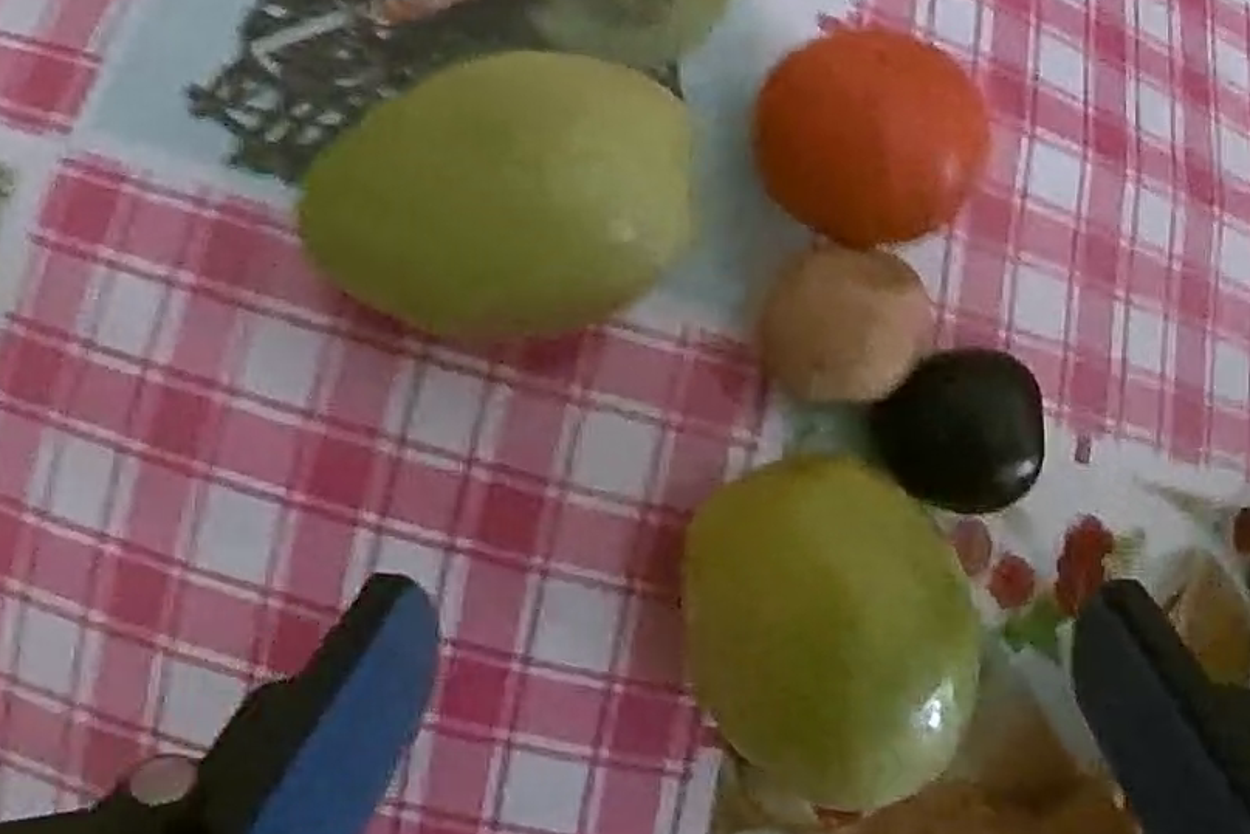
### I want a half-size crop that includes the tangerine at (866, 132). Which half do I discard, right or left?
Left.

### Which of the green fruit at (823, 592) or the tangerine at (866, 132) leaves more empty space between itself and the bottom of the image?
The tangerine.

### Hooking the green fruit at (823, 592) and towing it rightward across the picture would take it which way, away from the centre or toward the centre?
Away from the centre.

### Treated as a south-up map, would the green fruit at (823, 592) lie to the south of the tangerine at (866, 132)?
No.

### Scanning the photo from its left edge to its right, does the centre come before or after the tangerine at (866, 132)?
Before.

